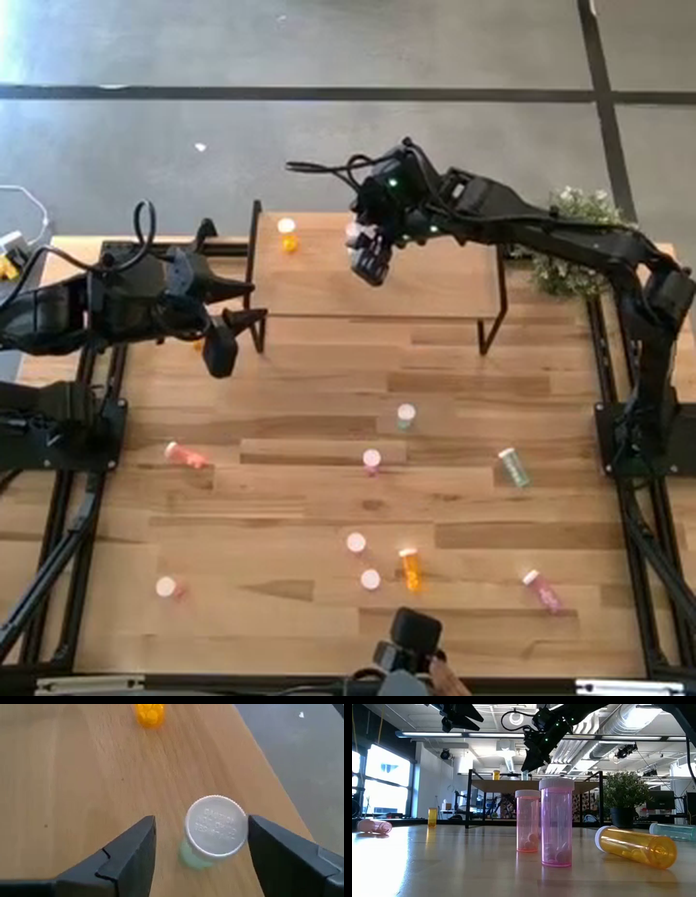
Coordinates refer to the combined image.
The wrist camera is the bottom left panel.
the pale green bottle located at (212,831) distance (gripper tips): 6 mm
